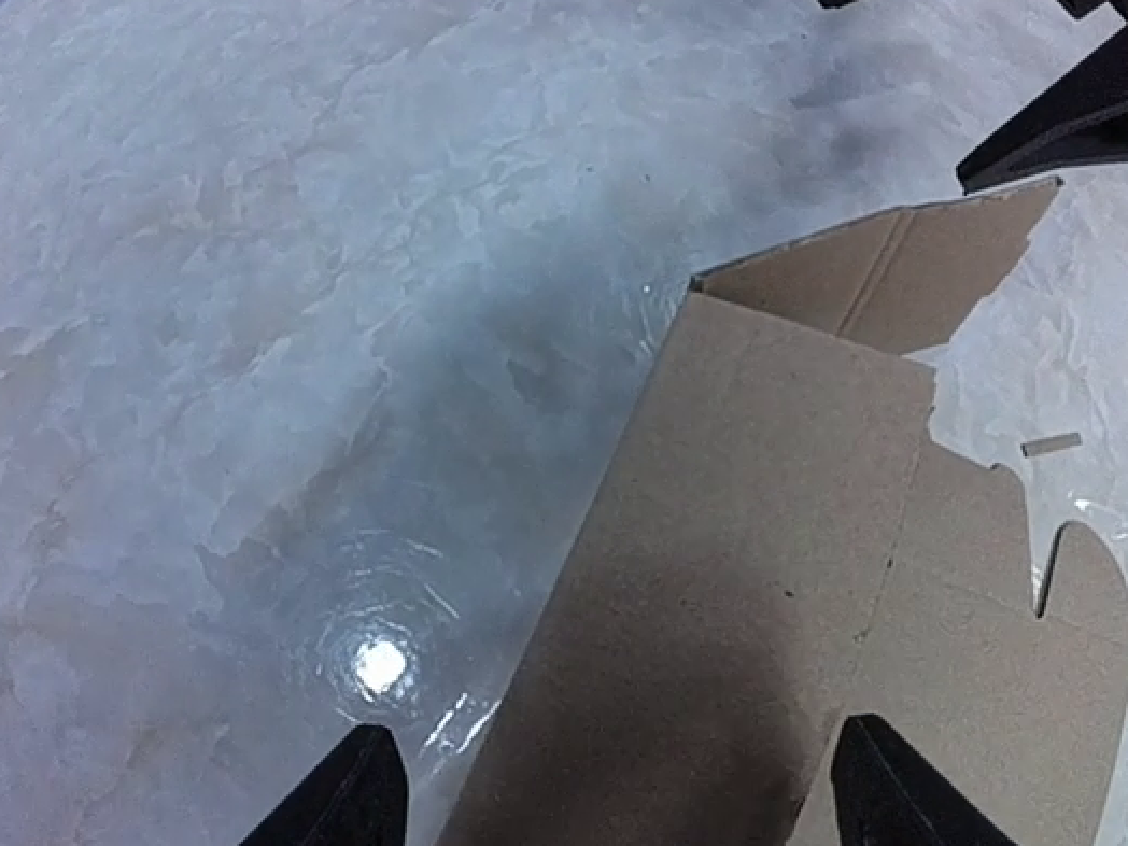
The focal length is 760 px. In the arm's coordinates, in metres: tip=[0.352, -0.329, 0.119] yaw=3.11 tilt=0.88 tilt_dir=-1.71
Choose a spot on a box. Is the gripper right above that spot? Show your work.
Box: at (788, 565)
Spot straight below the gripper: (613, 756)
Gap right in the image ≈ 0.028 m
Gap up in the image ≈ 0.028 m
Image right, in the arm's axes = (cos(yaw), sin(yaw)) = (cos(3.11), sin(3.11)) = (-1.000, 0.032)
Image up, in the arm's axes = (-sin(yaw), cos(yaw)) = (-0.032, -1.000)
Move = gap right × image right + gap up × image up = 0.028 × (-1.000, 0.032) + 0.028 × (-0.032, -1.000) = (-0.029, -0.027) m
New position = tip + move = (0.352, -0.329) + (-0.029, -0.027) = (0.323, -0.356) m
Distance to move = √((-0.029)² + (-0.027)²) = 0.040 m
Lined up (within 0.02 m)? 0.040 ≥ 0.02, so no
